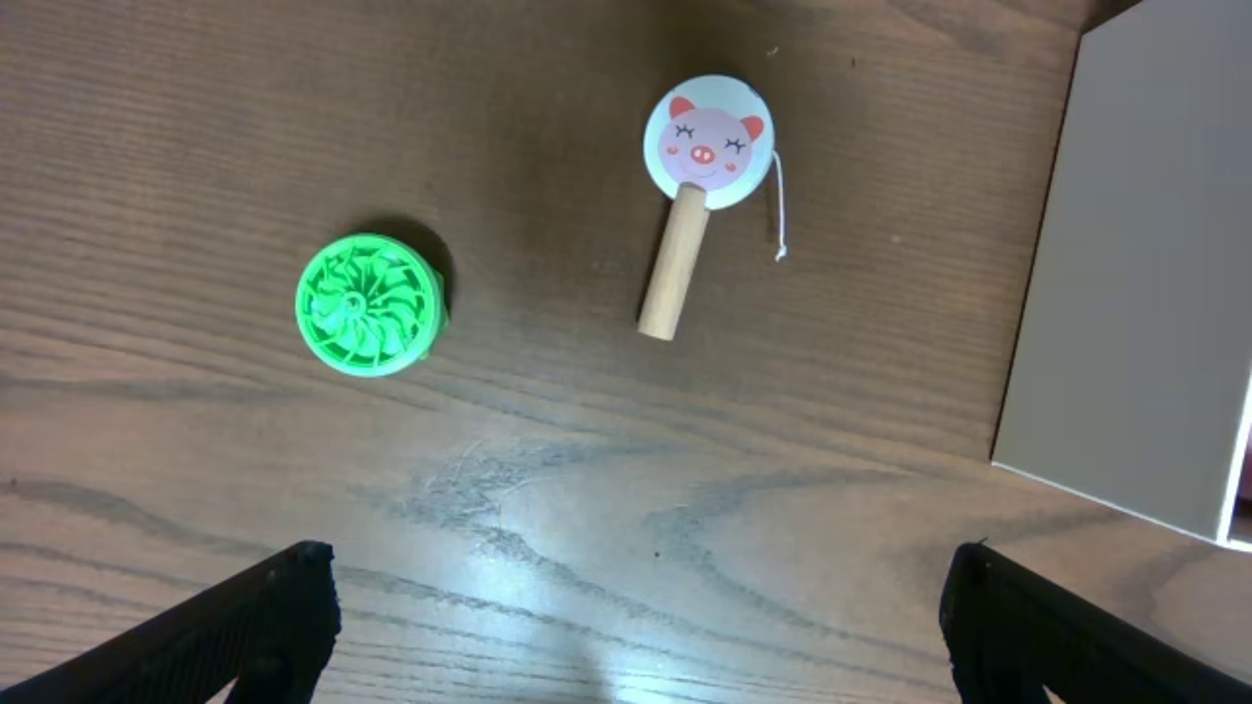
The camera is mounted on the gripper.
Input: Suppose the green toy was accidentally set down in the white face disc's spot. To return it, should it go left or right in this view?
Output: left
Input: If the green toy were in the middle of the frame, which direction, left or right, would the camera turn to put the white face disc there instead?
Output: right
